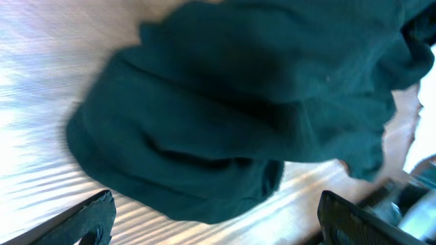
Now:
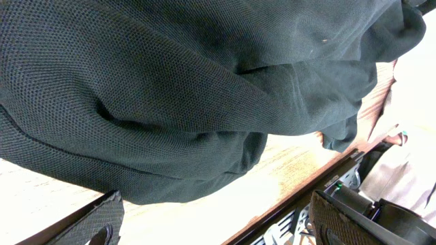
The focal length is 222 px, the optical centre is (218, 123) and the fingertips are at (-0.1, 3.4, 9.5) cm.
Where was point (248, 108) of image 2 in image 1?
[258, 140]
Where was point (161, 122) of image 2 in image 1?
[190, 150]
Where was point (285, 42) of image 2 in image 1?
[290, 85]
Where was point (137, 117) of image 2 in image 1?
[174, 147]
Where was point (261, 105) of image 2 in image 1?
[268, 137]
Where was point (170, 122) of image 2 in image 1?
[197, 150]
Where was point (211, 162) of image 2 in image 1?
[232, 186]
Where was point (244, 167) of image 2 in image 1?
[264, 193]
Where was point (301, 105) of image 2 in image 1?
[310, 136]
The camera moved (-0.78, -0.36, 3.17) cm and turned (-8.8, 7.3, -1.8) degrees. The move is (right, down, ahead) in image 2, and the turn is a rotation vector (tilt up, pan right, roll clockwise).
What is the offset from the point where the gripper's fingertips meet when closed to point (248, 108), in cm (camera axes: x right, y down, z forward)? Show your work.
In image 1: (258, 140)
Lens distortion: small
Corrected for the turn = (258, 140) rotated by (8.8, -7.3, 1.8) degrees = (229, 107)
Parallax in x = 229 - 248 = -19 px
Pixels from centre = 229 - 218 = 11 px
Depth = (focal length · move right - pixels from centre · move ahead) / parallax = (222 · (-0.78) - 11 · 3.17) / (-19) = (-173.16 - 34.87) / (-19) = -208.03 / (-19) = 10.9 cm
Right of the camera = (x - centre x) · depth / focal length = (248 - 218) · 10.9 / 222 = 1.5 cm
Down from the camera = (y - centre y) · depth / focal length = (108 - 123) · 10.9 / 222 = -0.7 cm
From the fingertips = (right, down, depth) - fingertips = (1.5, -0.7, 10.9) - (-0.1, 3.4, 9.5) = (1.6, -4.1, 1.4) cm
Between the fingers? no
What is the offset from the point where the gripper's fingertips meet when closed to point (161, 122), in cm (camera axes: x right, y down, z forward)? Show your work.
In image 1: (190, 150)
Lens distortion: small
Corrected for the turn = (190, 150) rotated by (8.8, -7.3, 1.8) degrees = (161, 115)
Parallax in y = 115 - 122 = -7 px, too small to triangulate
Depth ≈ 9.2 cm
Right of the camera = (x - centre x) · depth / focal length = (161 - 218) · 9.2 / 222 = -2.4 cm
Down from the camera = (y - centre y) · depth / focal length = (122 - 123) · 9.2 / 222 = 0.0 cm
From the fingertips = (right, down, depth) - fingertips = (-2.4, 0.0, 9.2) - (-0.1, 3.4, 9.5) = (-2.3, -3.4, -0.3) cm
Between the fingers? no
